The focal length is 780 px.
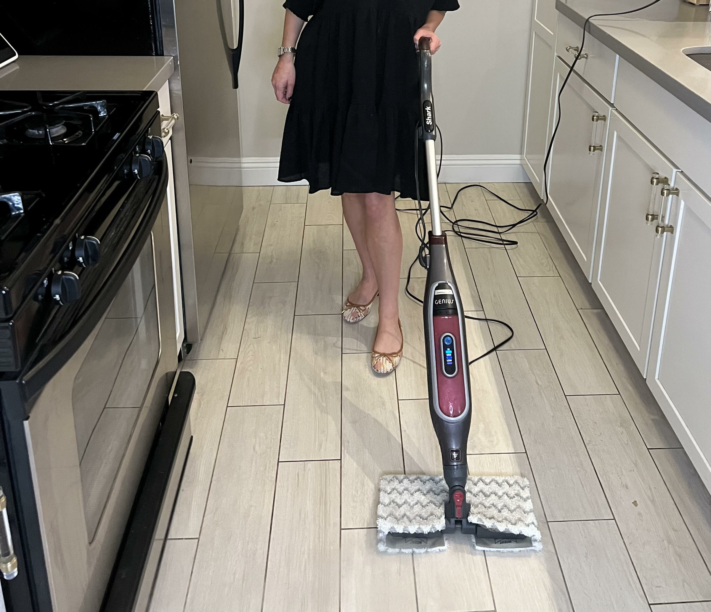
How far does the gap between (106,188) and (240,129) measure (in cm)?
236

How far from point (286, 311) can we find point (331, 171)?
0.59m

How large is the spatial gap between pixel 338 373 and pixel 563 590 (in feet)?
2.96

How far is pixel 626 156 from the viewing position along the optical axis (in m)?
2.05

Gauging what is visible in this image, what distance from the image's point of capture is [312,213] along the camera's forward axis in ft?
10.7

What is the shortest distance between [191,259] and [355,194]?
1.64 ft

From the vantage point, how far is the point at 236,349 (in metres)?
2.30

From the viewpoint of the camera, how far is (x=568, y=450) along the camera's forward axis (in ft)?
6.14

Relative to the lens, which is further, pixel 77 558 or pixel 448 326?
pixel 448 326

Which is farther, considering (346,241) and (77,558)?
(346,241)

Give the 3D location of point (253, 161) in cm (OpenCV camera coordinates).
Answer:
(-46, -65, 348)

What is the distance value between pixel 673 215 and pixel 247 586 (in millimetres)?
1214

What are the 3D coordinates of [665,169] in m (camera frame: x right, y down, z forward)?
(0.71, -0.31, 1.77)

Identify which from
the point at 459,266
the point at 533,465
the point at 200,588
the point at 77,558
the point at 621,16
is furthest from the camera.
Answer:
the point at 459,266

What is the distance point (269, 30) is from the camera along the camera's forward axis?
318cm

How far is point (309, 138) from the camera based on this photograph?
208 centimetres

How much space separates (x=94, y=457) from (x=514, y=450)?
3.53ft

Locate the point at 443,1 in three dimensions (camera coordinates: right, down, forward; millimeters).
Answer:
(222, -773, 1971)

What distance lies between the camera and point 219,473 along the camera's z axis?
1.80 meters

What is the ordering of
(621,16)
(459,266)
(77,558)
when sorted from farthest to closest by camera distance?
(459,266) → (621,16) → (77,558)

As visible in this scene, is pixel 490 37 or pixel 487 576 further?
pixel 490 37

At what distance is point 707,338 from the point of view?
1590 mm

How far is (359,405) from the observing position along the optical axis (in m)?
2.05
